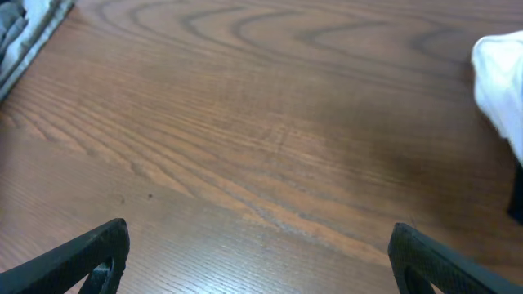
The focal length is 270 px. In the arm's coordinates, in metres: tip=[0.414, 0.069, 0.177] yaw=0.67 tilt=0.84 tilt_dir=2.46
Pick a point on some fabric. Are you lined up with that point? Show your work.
Fabric: pixel (498, 49)
Where the gripper would land, going straight down: (303, 251)
Offset right in the picture ≈ 0.207 m
Offset up in the picture ≈ 0.187 m
Picture right, in the arm's axes = (cos(yaw), sin(yaw)) = (cos(0.67), sin(0.67)) = (0.784, 0.621)
Picture up, in the arm's axes = (-sin(yaw), cos(yaw)) = (-0.621, 0.784)
Move = offset right × picture right + offset up × picture up = 0.207 × (0.784, 0.621) + 0.187 × (-0.621, 0.784) = (0.046, 0.275) m
Target = tip + move = (0.414, 0.069) + (0.046, 0.275) = (0.460, 0.344) m
Length of the move = √(0.046² + 0.275²) = 0.279 m
Lined up (within 0.02 m)? 0.279 ≥ 0.02, so no
